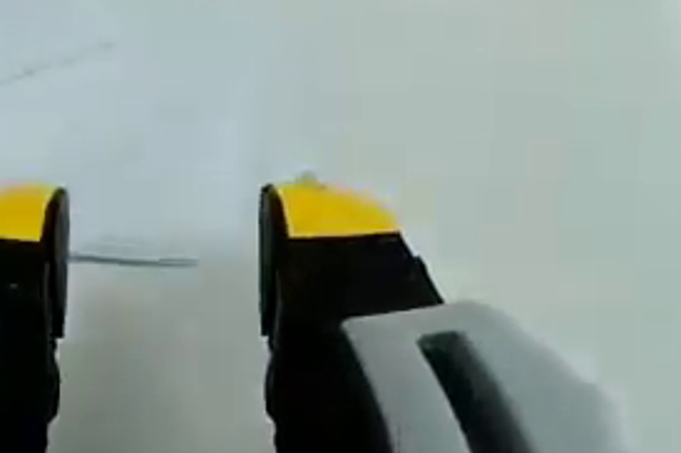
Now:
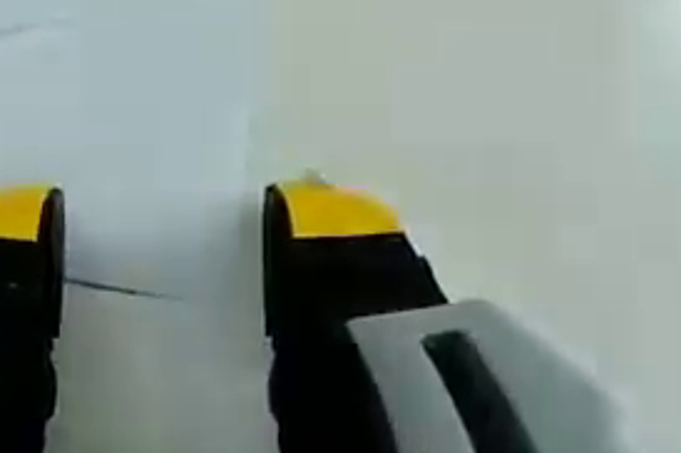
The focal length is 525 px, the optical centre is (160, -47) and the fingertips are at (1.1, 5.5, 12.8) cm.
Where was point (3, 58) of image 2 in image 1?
[36, 93]
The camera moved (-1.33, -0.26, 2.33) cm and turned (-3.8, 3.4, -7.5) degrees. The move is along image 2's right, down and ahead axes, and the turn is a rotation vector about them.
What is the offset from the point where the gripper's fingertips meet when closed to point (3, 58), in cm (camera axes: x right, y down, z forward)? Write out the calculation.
Same point in image 1: (36, 93)
Lens distortion: too large to triangulate
Depth ≈ 20.8 cm
Right of the camera ≈ -6.5 cm
Down from the camera ≈ 4.3 cm
From the fingertips = (right, down, depth) − fingertips = (-6.5, 4.3, 20.8) − (1.1, 5.5, 12.8) = (-7.6, -1.2, 8.0) cm
Between the fingers? no
